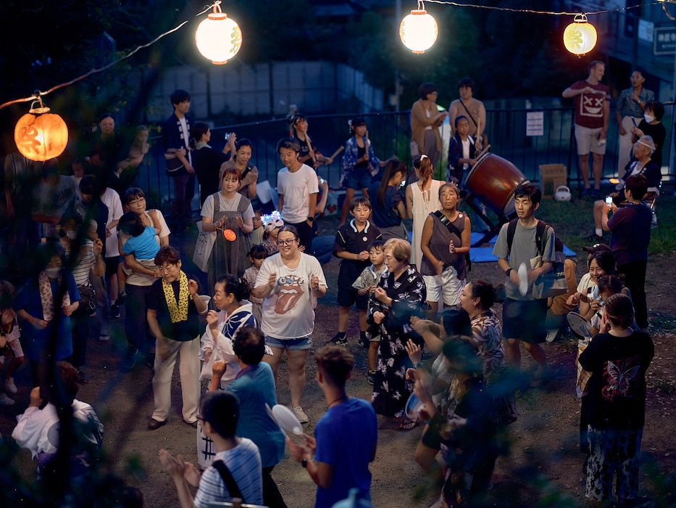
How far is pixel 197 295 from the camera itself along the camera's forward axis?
19.6 feet

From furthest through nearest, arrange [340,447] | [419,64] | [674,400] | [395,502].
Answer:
1. [419,64]
2. [674,400]
3. [395,502]
4. [340,447]

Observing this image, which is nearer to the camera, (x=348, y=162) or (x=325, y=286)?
(x=325, y=286)

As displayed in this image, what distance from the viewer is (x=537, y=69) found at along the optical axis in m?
20.8

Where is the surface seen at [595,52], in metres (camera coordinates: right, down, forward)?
(6.72, -5.25, 21.52)

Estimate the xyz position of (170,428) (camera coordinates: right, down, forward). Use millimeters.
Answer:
(-1284, 1337, 6320)

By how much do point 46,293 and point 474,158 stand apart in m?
6.31

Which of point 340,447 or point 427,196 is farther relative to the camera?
point 427,196

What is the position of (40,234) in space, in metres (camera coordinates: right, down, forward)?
(-0.85, -0.05, 2.35)

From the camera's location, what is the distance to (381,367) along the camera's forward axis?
636 cm

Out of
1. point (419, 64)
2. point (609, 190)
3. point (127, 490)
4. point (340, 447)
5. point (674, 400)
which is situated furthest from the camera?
point (419, 64)

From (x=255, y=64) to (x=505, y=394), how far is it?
76.7ft

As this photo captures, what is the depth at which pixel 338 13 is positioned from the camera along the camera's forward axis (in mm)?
26469

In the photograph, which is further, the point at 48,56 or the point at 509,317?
the point at 48,56

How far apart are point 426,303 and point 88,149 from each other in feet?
16.2

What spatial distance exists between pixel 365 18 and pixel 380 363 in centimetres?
1909

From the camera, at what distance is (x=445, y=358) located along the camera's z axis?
214cm

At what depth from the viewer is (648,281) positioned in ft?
31.4

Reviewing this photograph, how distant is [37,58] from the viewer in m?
10.1

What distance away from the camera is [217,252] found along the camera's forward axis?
7438 mm

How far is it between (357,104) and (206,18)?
16058 mm

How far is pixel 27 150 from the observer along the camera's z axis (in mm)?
5645

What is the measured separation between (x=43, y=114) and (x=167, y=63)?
4.50 m
